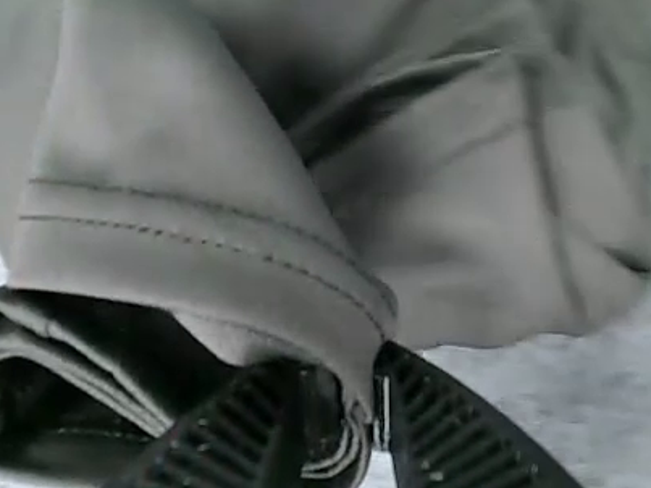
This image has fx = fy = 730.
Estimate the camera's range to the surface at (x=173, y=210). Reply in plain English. I'd say 0.118 metres.
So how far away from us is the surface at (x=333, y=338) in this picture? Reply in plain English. Close to 0.120 metres.
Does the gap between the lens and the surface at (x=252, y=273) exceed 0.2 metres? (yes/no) no
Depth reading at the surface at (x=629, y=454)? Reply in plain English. About 0.246 metres from the camera.
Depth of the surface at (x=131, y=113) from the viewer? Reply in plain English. The depth is 0.120 metres.
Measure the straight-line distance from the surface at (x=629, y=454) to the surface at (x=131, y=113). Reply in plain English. Straight line: 0.206 metres.
